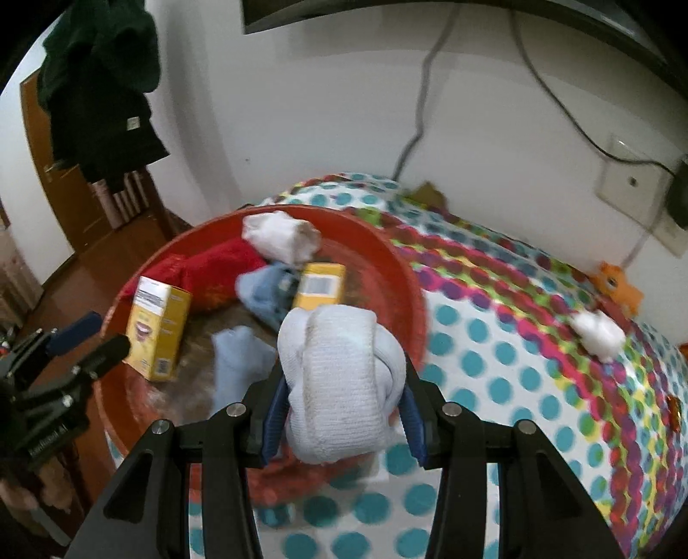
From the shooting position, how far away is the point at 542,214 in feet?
0.871

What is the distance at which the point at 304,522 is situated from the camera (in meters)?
0.128

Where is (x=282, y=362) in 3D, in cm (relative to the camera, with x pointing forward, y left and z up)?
(9.6, 2.2, -2.5)

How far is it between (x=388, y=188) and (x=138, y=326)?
0.363 metres

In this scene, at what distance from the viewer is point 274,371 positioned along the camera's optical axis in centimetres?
9.6

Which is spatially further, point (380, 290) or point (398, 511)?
point (380, 290)

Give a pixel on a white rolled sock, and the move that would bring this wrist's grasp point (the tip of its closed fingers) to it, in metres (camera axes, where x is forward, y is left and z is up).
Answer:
[282, 234], offset (0.134, 0.062, 0.098)

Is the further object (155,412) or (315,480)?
(155,412)

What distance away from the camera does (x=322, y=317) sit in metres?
0.093

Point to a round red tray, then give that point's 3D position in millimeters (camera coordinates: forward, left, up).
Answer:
[400,275], at (233, -51, 18)

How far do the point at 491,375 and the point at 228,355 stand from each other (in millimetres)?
204

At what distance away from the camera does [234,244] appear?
27.4 centimetres

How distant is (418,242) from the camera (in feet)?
1.025

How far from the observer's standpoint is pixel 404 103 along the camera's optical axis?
0.297 m

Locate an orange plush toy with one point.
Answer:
(619, 286)

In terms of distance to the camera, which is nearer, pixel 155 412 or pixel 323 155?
pixel 155 412

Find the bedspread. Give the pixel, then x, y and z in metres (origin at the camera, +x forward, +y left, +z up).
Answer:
(516, 344), at (0.208, -0.161, -0.045)

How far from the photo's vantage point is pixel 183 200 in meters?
1.232

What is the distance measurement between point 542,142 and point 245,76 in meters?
0.588

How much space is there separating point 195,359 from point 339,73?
442 mm

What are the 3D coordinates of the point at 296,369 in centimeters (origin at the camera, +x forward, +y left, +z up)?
(8.9, 1.6, -2.5)
